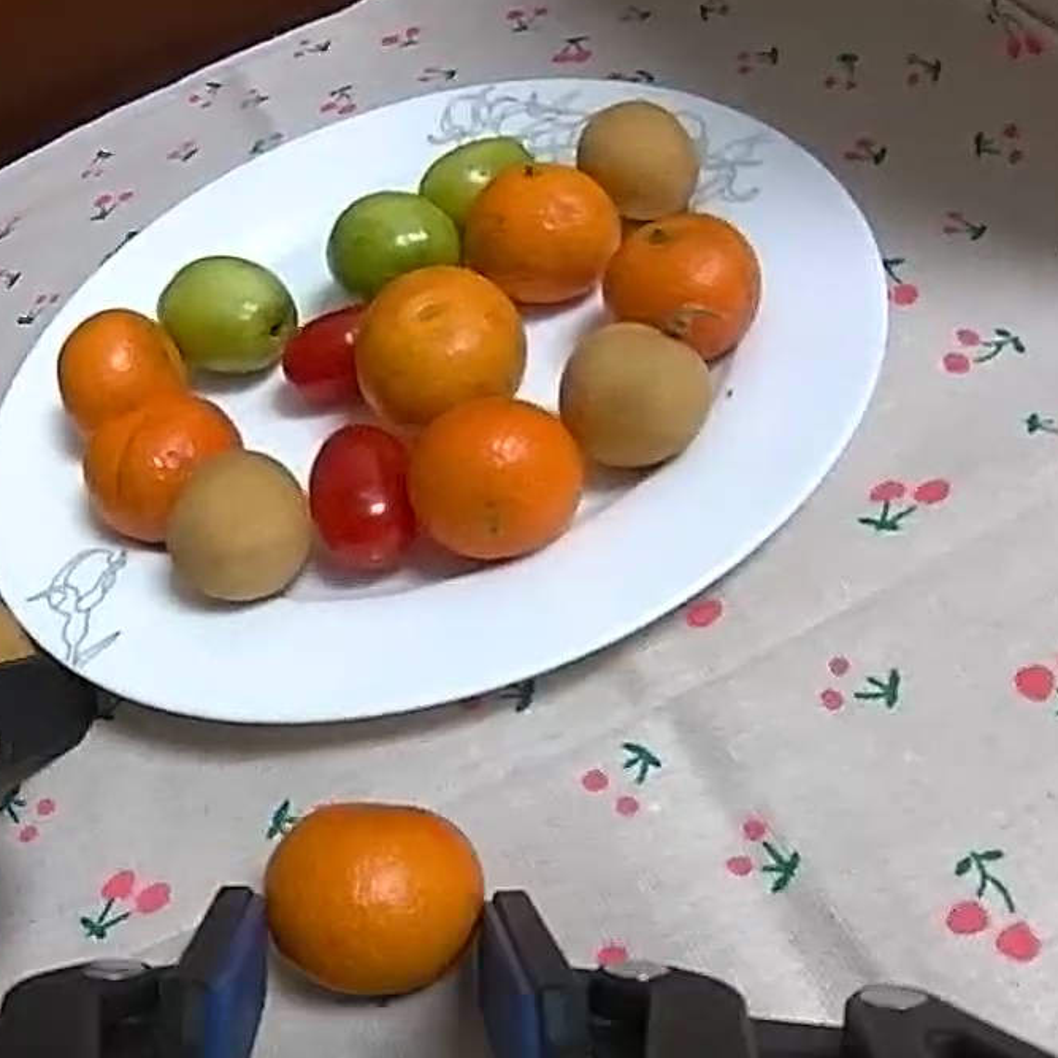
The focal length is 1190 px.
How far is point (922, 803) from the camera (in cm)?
15.9
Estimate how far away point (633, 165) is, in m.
0.241
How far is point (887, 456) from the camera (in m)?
0.200
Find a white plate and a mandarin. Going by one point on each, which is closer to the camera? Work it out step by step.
White plate: at (422, 636), depth ≈ 20.1 cm
Mandarin: at (378, 893), depth ≈ 14.4 cm
Depths: 14.4 < 20.1
Answer: mandarin
